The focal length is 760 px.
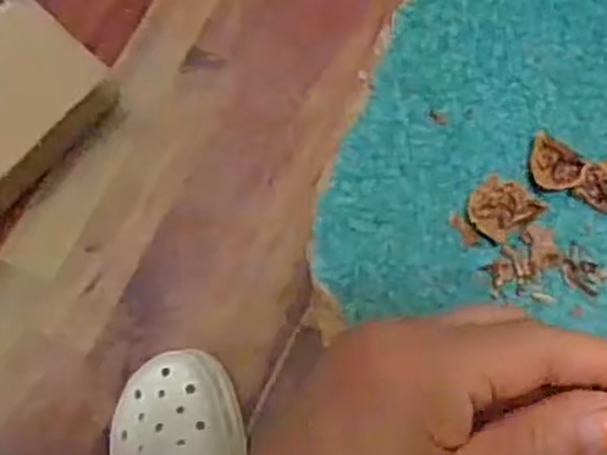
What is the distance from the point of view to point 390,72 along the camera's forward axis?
0.980 ft

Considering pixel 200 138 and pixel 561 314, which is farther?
pixel 200 138

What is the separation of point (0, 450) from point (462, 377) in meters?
0.686

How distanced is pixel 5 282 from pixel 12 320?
0.133ft

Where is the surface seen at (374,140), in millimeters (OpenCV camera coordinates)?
(28, -33, 293)

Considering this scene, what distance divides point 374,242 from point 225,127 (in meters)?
0.586

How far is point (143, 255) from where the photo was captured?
2.672 feet

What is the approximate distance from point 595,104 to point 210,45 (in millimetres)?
647

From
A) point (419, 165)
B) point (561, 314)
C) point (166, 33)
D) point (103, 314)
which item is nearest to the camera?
point (561, 314)

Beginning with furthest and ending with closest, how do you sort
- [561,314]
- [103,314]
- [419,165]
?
[103,314], [419,165], [561,314]

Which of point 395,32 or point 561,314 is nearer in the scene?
point 561,314

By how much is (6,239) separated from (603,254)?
28.15 inches

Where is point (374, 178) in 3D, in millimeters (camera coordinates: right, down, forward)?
(27, -18, 288)

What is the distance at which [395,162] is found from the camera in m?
0.288

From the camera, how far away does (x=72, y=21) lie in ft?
2.955

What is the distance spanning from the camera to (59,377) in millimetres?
793

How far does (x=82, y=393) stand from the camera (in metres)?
0.780

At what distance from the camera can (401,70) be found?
29.8 centimetres

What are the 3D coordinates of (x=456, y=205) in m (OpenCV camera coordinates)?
(0.056, -0.008, 0.278)

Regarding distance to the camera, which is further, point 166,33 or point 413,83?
point 166,33

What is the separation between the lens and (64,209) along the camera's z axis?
852mm

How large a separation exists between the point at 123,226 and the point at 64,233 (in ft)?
0.193

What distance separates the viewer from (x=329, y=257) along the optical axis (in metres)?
0.279
